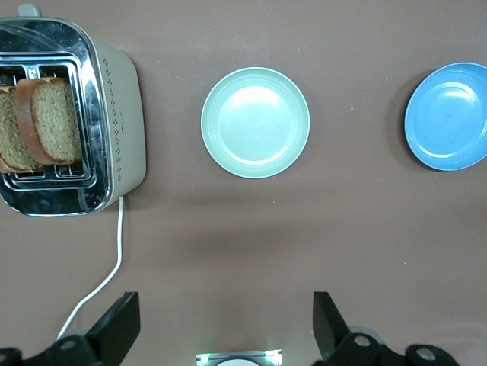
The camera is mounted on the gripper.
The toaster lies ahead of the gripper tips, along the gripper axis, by 20.7 cm.
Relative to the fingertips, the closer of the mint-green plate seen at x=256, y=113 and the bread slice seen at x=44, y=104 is the bread slice.
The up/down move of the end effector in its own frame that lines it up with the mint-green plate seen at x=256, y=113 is 16.3 cm up.
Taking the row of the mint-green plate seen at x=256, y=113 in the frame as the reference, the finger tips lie below it.
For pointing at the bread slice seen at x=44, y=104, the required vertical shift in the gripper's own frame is up.
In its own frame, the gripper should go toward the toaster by 23.8 cm left and 21.3 cm up.
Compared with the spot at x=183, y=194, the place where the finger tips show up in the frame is lower.
